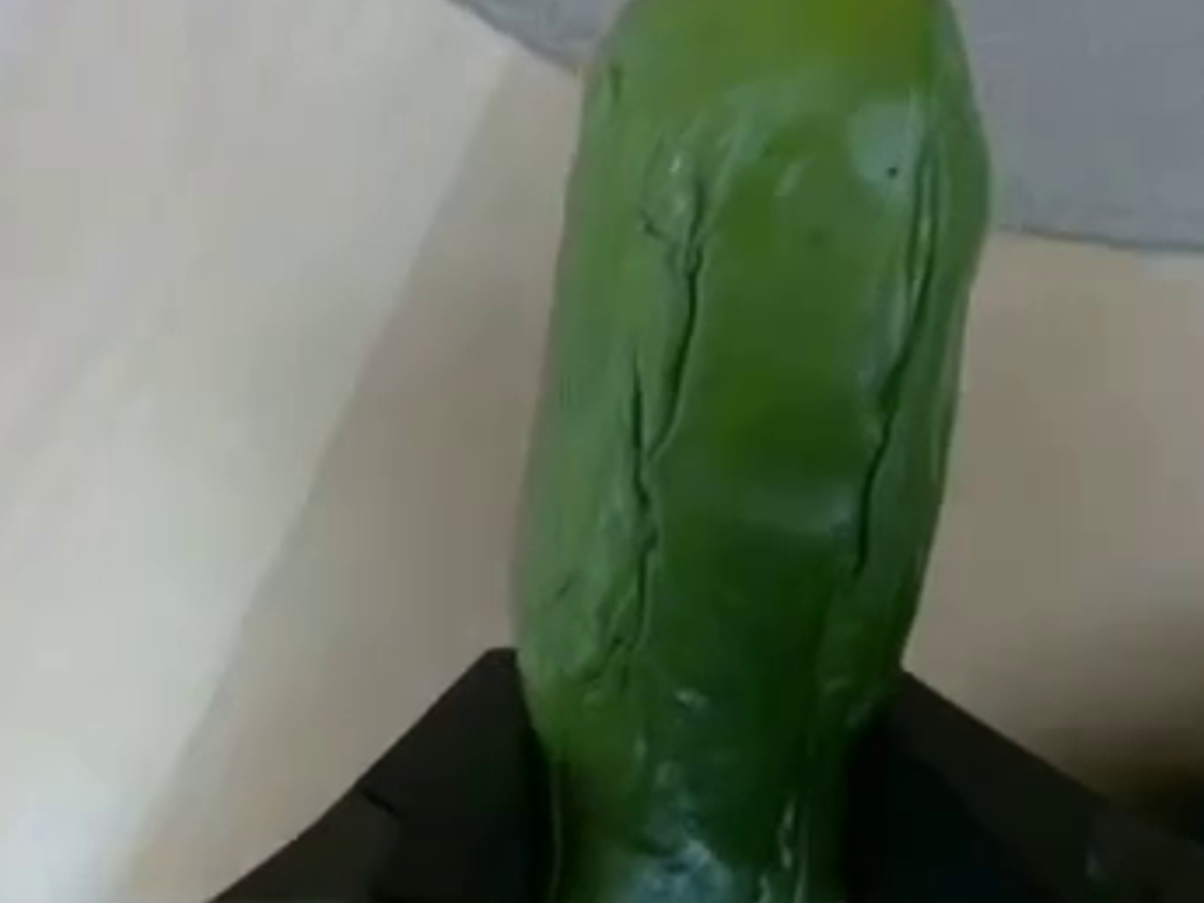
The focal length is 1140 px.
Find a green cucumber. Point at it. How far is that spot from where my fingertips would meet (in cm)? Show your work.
Where the fingertips would meet: at (692, 729), depth ≈ 11.0 cm
Green cucumber: at (736, 488), depth ≈ 7.8 cm
Forward = object depth − fingertip depth = 7.8 − 11.0 = -3.2 cm
Right of the fingertips ≈ 0.0 cm
Down from the fingertips ≈ -2.2 cm
Straight-line distance = √(forward² + right² + down²) = √((-3.2)² + 0.0² + (-2.2)²) = 3.9 cm
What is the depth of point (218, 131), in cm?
13.1
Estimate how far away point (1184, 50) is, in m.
0.12
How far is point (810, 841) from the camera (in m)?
0.09
